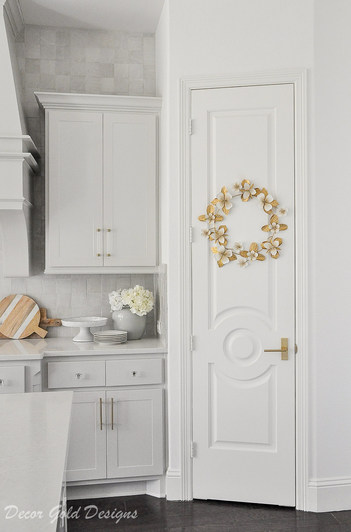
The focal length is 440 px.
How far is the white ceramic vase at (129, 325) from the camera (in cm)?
304.5
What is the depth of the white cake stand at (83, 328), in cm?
297.9
